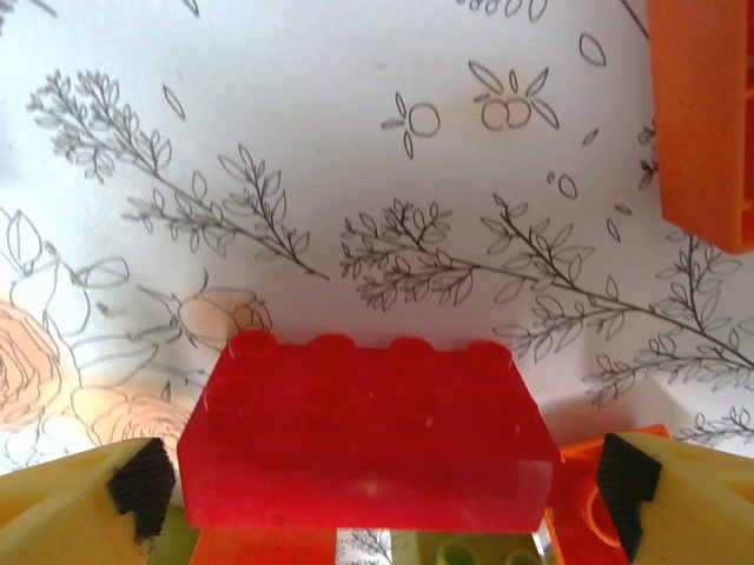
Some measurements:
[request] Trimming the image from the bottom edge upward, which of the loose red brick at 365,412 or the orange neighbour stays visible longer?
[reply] the loose red brick
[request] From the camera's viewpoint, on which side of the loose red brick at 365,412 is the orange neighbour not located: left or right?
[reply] left
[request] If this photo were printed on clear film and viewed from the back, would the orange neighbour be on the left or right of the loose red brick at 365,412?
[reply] left
